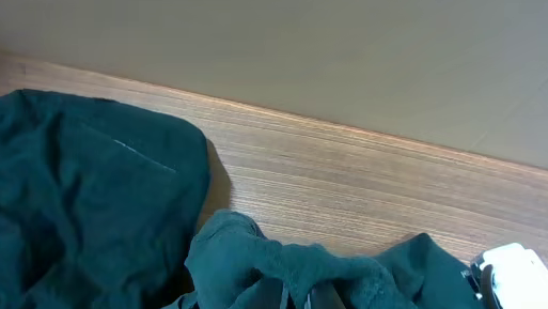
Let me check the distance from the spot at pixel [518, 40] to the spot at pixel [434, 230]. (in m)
0.245 metres
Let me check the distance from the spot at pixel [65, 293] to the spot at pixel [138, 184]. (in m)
0.116 metres
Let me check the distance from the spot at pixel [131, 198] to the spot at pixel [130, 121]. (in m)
0.114 metres
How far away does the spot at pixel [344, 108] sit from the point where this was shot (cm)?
48.9 centimetres
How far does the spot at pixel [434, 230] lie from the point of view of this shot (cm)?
43.9 centimetres
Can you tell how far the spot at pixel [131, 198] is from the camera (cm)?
36.6 centimetres
